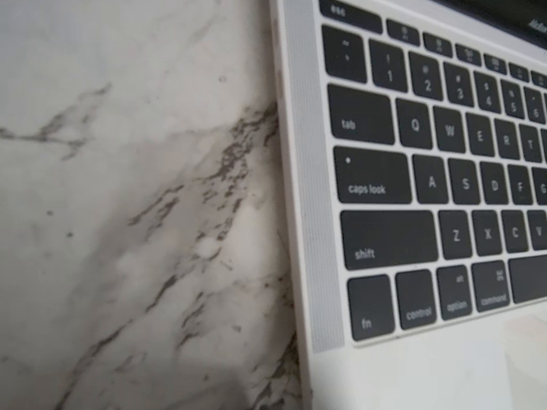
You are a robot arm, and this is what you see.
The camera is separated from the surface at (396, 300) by 11.8 cm.
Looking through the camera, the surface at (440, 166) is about 13.7 cm away.
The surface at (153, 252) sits 9.9 cm from the camera.
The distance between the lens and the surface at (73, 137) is 9.6 cm.
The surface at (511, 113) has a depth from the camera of 16.7 cm.
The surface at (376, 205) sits 12.0 cm from the camera.
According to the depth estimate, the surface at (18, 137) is 9.1 cm from the camera.
